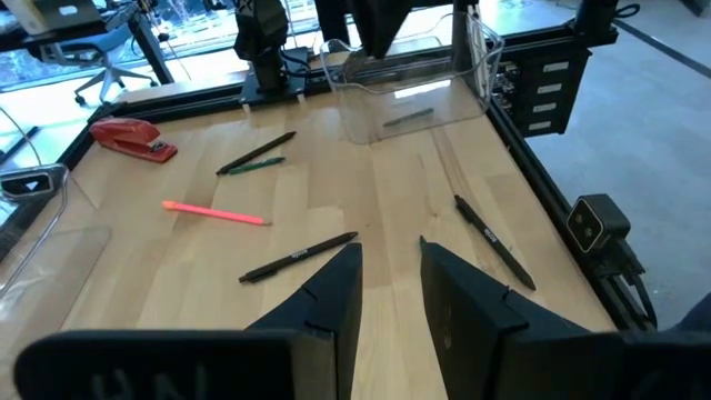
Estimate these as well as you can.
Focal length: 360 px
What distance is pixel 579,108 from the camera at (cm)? Around 199.7 centimetres.
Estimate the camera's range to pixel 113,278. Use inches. Roughly 17.5 inches from the viewpoint.
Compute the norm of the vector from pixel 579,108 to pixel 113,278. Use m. Estimated: 2.275 metres.
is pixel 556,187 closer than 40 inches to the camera yep
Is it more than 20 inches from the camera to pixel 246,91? yep
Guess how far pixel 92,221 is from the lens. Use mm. Approximately 527 millimetres.
